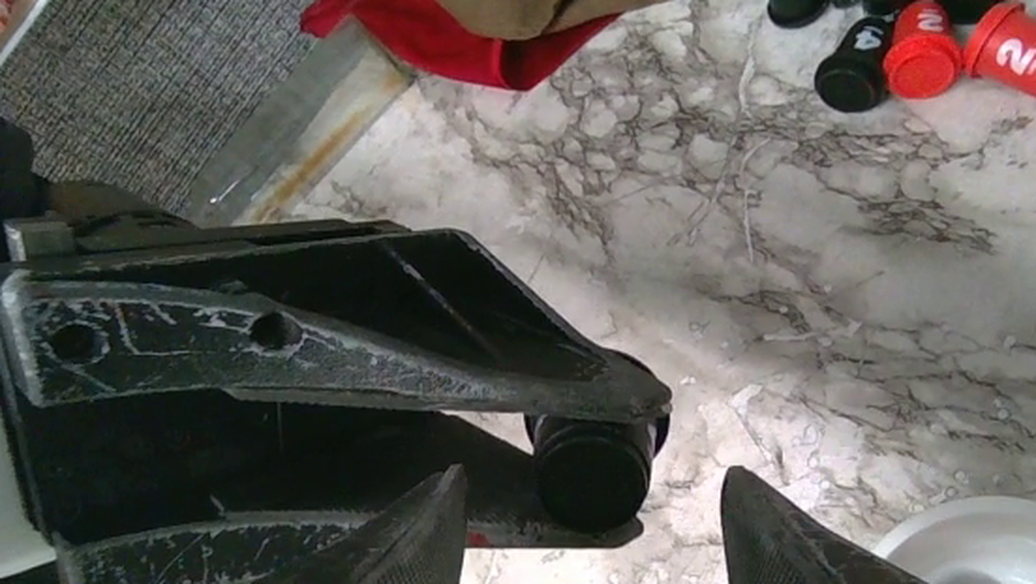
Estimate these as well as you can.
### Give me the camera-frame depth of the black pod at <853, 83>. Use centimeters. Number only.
37.4

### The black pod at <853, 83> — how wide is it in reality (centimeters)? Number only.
3.0

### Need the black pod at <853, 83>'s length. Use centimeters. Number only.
4.3

